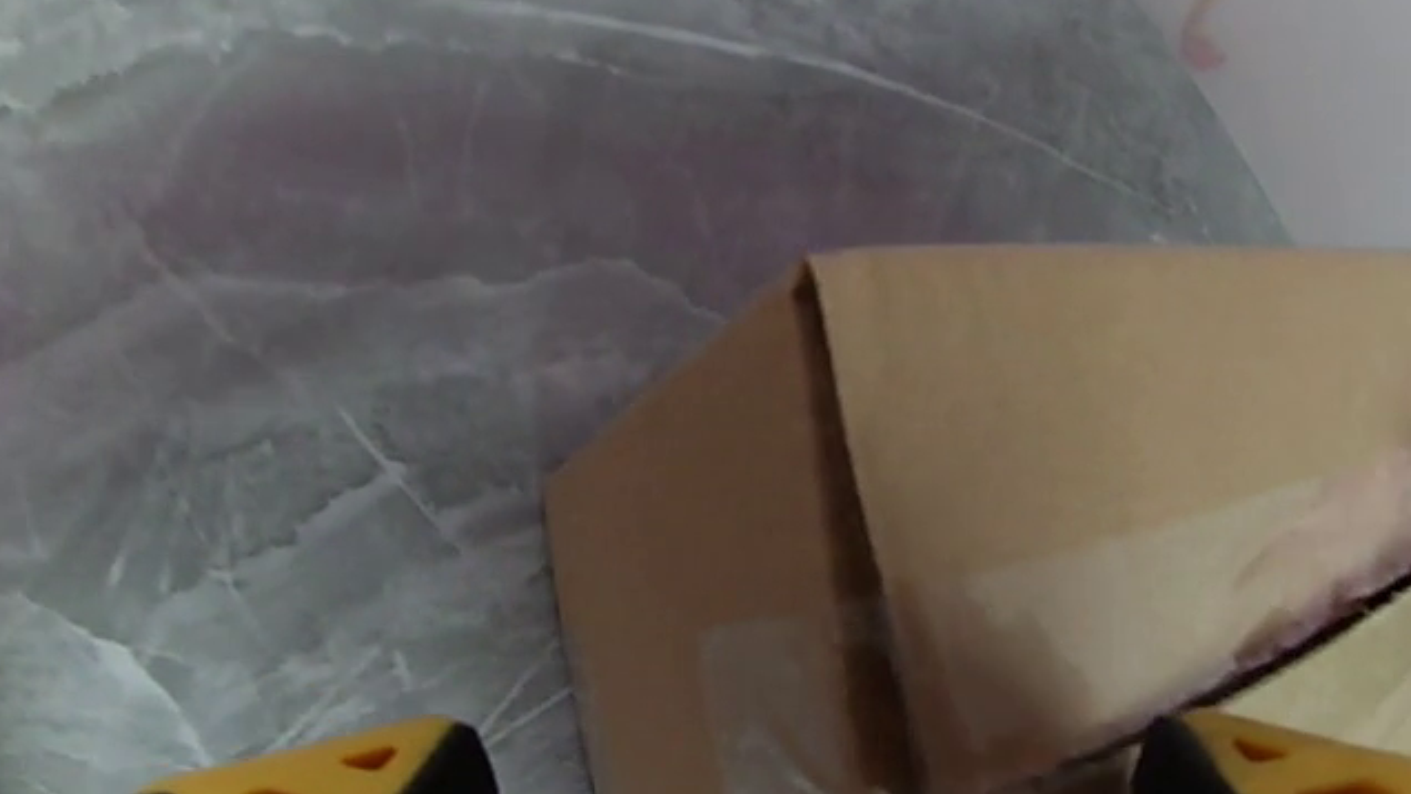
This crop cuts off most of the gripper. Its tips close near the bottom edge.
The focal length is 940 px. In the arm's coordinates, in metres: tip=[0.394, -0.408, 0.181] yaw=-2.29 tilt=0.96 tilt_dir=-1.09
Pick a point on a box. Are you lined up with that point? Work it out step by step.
Box: pixel (1108, 455)
Spot straight below the gripper: (537, 699)
Error right in the picture: about 0.037 m
Error up in the picture: about 0.038 m
Picture right, in the arm's axes = (cos(yaw), sin(yaw)) = (cos(-2.29), sin(-2.29)) = (-0.659, -0.752)
Picture up, in the arm's axes = (-sin(yaw), cos(yaw)) = (0.752, -0.659)
Move = error right * picture right + error up * picture up = 0.037 * (-0.659, -0.752) + 0.038 * (0.752, -0.659) = (0.004, -0.053) m
Goal = tip + move = (0.394, -0.408) + (0.004, -0.053) = (0.398, -0.461) m
Distance to move = sqrt(0.004^2 + (-0.053)^2) = 0.053 m
Lined up (within 0.02 m)? 0.053 >= 0.02, so no
